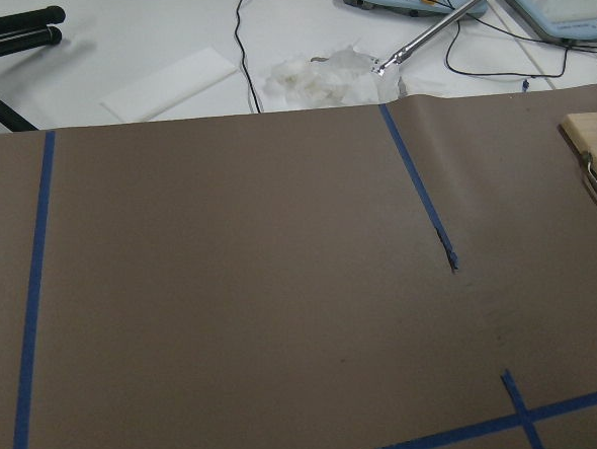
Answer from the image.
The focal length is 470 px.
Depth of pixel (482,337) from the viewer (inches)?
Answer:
~17.5 inches
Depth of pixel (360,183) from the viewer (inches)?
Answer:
~21.0 inches
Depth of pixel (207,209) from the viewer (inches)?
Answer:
~19.5 inches
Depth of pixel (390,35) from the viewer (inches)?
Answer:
~34.7 inches
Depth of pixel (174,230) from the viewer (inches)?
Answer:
~18.8 inches
